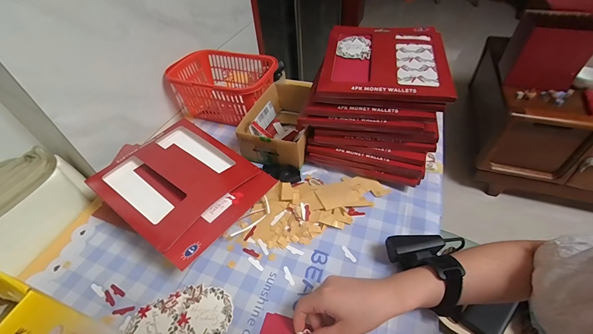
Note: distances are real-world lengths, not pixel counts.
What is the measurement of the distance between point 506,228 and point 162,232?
165.7 cm

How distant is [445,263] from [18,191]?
573 millimetres

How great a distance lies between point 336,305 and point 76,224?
1.478ft

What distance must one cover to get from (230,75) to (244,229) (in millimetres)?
408

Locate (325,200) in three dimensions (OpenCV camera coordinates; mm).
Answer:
(47, 54, 451)

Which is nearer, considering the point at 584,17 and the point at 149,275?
the point at 149,275

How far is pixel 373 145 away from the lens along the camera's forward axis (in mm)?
454

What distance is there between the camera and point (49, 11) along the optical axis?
0.390 m

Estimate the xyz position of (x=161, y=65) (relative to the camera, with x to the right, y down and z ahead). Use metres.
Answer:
(-0.281, -0.211, 0.576)

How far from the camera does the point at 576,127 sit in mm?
1022

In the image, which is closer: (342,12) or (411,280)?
(411,280)

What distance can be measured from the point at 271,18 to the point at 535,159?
144.5cm

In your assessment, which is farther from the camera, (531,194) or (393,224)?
(531,194)

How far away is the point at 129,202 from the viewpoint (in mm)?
402

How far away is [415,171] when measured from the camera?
0.440 metres

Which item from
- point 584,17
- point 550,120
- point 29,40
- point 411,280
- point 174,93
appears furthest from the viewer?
point 584,17

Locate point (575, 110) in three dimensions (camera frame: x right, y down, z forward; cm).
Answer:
(111.4, -22.4, 110.2)

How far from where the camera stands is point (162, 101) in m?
0.599

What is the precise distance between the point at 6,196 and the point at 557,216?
1.905m

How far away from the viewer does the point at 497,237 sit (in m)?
1.437

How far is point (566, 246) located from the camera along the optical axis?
29.2cm

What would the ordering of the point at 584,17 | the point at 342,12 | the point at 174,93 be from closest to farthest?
the point at 174,93
the point at 584,17
the point at 342,12

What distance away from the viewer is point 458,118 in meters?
1.403
